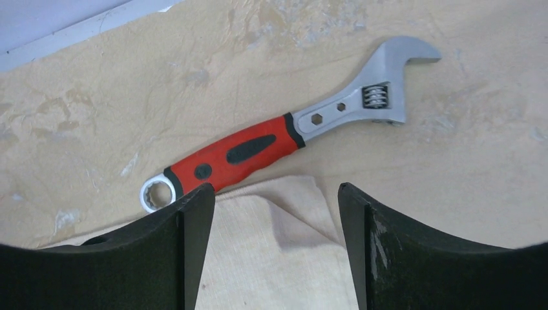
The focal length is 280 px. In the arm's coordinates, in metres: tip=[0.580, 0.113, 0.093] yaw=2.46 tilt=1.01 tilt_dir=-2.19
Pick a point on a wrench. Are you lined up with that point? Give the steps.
Wrench: pixel (369, 100)
Where the gripper would land, going straight down: (285, 189)
Gap right in the picture ≈ 0.065 m
Gap up in the picture ≈ 0.067 m
Picture right, in the arm's axes = (cos(yaw), sin(yaw)) = (cos(2.46), sin(2.46)) = (-0.777, 0.630)
Picture up, in the arm's axes = (-sin(yaw), cos(yaw)) = (-0.630, -0.777)
Move = gap right × picture right + gap up × picture up = 0.065 × (-0.777, 0.630) + 0.067 × (-0.630, -0.777) = (-0.093, -0.011) m
Goal = tip + move = (0.580, 0.113) + (-0.093, -0.011) = (0.487, 0.102) m
Distance to move = √((-0.093)² + (-0.011)²) = 0.094 m
Lined up (within 0.02 m)? 0.094 ≥ 0.02, so no
